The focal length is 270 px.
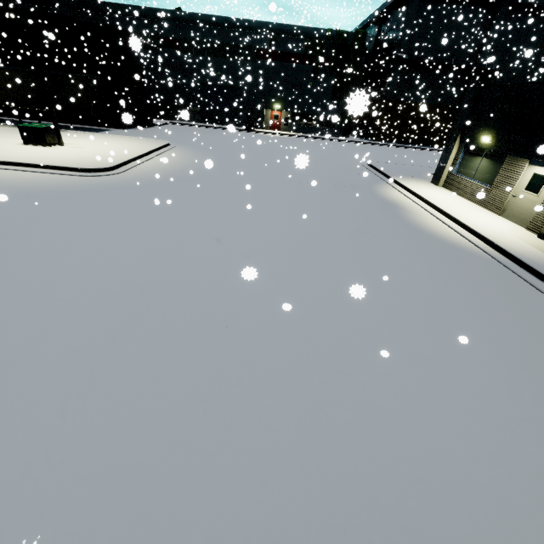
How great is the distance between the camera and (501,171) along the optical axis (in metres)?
12.1

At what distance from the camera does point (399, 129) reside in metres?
37.1

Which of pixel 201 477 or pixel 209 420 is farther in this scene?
pixel 209 420

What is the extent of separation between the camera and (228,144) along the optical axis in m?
24.5

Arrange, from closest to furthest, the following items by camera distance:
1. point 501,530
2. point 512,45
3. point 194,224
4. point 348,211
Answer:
point 501,530
point 194,224
point 348,211
point 512,45

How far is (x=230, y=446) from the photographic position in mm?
3342

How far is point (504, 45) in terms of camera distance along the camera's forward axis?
32.4m

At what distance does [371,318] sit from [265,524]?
12.9 feet

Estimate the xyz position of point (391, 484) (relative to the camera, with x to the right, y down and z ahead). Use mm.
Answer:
(1385, 2469, 3154)

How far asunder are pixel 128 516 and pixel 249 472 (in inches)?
49.1

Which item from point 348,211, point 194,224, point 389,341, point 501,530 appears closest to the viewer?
point 501,530

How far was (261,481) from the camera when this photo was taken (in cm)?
306

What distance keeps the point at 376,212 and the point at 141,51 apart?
122 feet

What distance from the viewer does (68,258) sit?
21.4 ft

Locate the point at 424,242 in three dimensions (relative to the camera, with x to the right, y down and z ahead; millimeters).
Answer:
(5259, -1011, 9375)

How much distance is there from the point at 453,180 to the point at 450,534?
1677cm

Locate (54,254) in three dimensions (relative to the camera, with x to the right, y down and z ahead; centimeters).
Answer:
(-529, -42, 663)

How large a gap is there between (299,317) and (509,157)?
13.0 metres

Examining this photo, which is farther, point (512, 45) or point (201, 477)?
point (512, 45)

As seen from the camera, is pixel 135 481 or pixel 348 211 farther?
pixel 348 211

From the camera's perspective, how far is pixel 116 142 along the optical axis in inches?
735

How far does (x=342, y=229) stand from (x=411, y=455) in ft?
24.3

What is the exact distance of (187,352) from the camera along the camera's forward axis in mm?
4477
